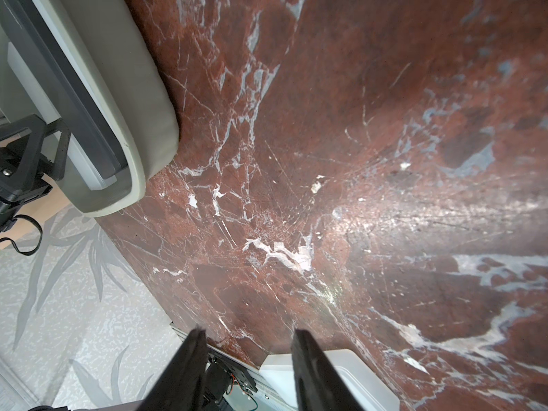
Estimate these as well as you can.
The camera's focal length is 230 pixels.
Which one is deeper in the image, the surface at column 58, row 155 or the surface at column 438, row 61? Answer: Looks like the surface at column 58, row 155.
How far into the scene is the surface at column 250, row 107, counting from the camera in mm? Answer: The camera is 155mm from the surface at column 250, row 107.
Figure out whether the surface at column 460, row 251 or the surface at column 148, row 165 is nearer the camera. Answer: The closer one is the surface at column 460, row 251.
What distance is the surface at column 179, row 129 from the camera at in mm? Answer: 200mm from the camera.
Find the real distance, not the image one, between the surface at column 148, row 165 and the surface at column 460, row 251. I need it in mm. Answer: About 208mm apart.
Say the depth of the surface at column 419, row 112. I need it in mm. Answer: Around 112mm.
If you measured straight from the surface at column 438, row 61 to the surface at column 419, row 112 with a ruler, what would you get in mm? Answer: It's about 19mm.
